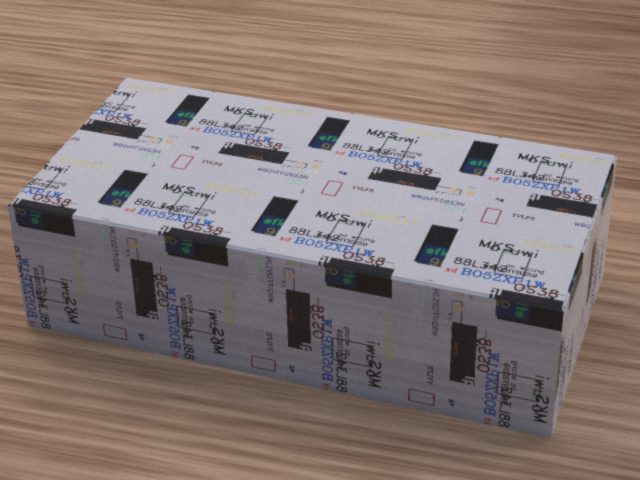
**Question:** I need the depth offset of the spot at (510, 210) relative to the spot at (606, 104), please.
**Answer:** -0.151 m

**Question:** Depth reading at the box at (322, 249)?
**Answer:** 0.438 m

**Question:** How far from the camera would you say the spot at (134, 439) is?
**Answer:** 0.444 m

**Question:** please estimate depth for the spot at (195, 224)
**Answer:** 0.450 m

